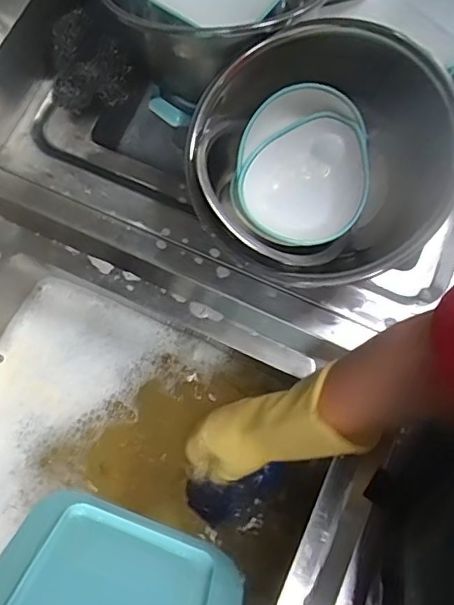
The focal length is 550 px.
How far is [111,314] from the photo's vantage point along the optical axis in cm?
71.0

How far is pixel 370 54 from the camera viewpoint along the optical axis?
0.537 meters

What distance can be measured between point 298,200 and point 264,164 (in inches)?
2.09

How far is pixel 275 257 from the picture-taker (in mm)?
508

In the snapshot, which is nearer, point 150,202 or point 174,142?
point 150,202

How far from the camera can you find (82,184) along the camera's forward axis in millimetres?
625

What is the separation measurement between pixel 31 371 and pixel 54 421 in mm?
68

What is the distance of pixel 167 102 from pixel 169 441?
1.322 ft

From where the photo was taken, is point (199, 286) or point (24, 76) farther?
point (24, 76)

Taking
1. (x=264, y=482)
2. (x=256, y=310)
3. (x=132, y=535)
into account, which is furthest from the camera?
(x=264, y=482)

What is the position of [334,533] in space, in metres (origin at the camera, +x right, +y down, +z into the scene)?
(0.106, 0.227, 0.554)

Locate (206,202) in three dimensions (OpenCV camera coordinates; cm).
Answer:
(-1.9, -9.3, 50.2)

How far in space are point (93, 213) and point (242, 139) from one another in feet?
0.617

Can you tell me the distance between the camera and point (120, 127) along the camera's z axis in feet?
2.901

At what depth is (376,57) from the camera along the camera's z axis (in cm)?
53.7

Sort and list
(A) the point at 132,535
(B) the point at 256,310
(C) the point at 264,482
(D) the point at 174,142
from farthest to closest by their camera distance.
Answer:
(D) the point at 174,142, (C) the point at 264,482, (B) the point at 256,310, (A) the point at 132,535

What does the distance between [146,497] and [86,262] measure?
0.288m

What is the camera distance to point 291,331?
588mm

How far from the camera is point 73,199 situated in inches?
24.38

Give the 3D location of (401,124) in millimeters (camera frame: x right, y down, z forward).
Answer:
(187, -191, 580)

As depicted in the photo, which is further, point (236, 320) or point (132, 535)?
point (236, 320)

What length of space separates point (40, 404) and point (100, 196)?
0.879 feet

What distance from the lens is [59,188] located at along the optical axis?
625 mm
